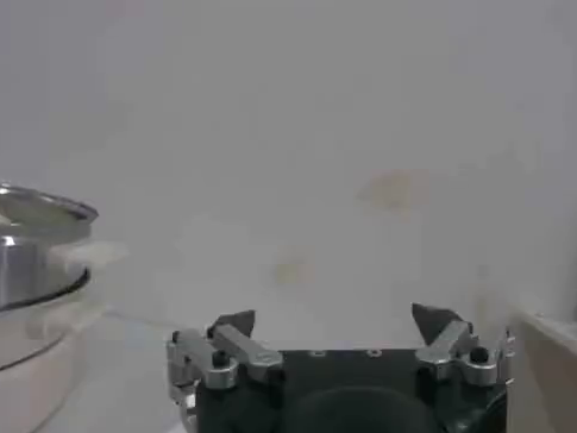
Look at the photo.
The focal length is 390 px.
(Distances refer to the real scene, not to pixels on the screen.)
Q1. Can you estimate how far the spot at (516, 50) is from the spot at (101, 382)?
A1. ~33.4 inches

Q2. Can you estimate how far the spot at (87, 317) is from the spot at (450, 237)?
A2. ~22.9 inches

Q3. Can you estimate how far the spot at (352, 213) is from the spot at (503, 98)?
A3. ~13.6 inches

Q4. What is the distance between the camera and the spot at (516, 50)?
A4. It's 26.4 inches away.

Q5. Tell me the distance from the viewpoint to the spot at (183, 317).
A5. The depth is 28.3 inches.

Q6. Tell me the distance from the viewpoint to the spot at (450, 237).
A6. Roughly 27.3 inches.

